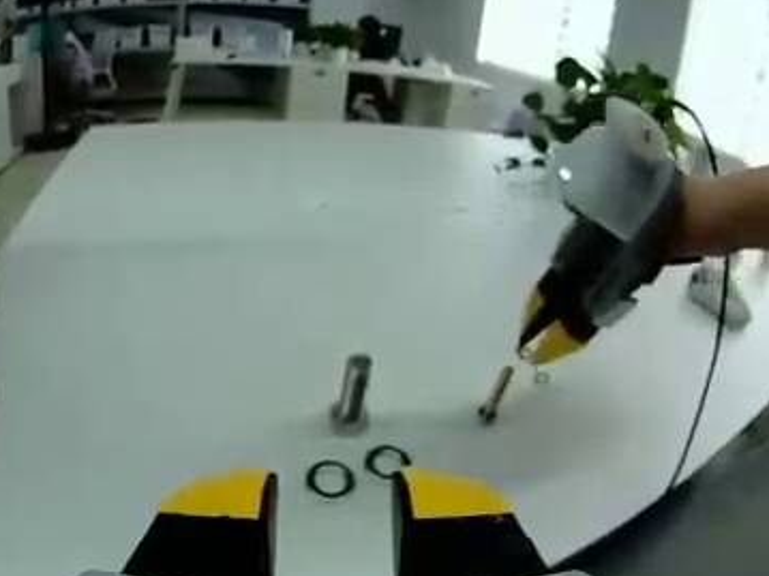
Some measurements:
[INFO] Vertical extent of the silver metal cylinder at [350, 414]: 7 centimetres.
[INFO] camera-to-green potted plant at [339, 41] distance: 323 centimetres.
